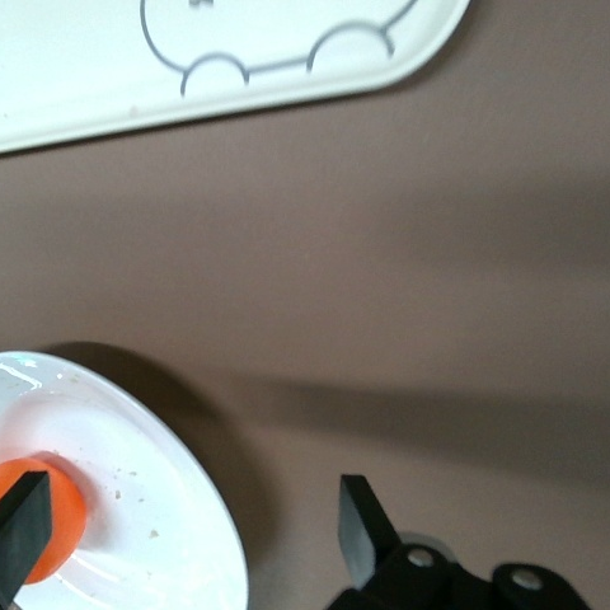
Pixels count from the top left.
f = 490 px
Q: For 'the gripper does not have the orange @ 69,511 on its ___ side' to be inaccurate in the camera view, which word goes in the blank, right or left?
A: Left.
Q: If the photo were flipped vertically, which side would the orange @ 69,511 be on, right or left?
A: Left.
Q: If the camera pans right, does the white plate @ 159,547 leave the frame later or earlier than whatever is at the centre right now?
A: Earlier.
